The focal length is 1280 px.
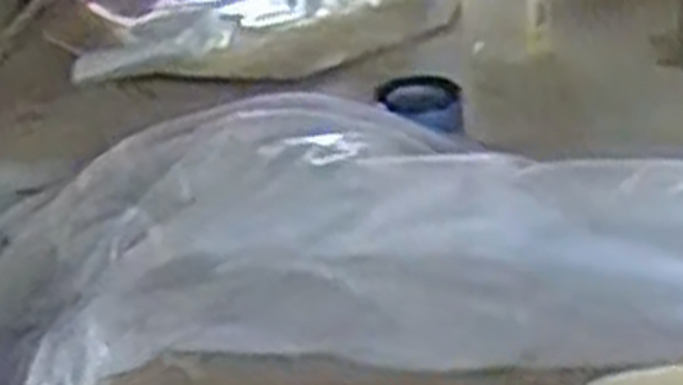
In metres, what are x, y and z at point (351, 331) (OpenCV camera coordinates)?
(0.007, 0.090, 0.839)

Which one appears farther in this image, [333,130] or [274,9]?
[274,9]

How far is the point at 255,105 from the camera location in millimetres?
1041

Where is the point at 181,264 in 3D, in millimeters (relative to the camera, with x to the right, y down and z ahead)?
(-116, 52, 944)

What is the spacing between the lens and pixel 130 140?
3.515 ft

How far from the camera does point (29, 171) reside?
3.393ft

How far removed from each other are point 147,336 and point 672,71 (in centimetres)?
53.4

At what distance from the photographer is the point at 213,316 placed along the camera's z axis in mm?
881

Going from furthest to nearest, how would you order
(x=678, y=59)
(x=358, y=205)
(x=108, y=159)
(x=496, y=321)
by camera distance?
1. (x=678, y=59)
2. (x=108, y=159)
3. (x=358, y=205)
4. (x=496, y=321)

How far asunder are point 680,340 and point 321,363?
229 mm

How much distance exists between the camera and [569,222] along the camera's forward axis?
0.893m

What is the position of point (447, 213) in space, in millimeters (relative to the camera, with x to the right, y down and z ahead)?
(75, 15, 906)

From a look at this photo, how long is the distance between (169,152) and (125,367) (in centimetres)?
22.0

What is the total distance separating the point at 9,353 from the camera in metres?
0.964

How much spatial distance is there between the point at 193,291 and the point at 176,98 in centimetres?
27.7

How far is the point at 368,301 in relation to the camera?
33.63 inches

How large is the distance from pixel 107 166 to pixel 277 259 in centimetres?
20.7

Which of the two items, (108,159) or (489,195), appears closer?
(489,195)

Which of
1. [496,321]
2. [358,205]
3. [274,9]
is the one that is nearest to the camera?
[496,321]

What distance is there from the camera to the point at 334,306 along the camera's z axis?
85.1 centimetres

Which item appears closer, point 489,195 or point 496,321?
point 496,321

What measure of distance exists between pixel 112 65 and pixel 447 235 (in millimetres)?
419

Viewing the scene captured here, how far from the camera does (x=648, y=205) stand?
88.6 centimetres
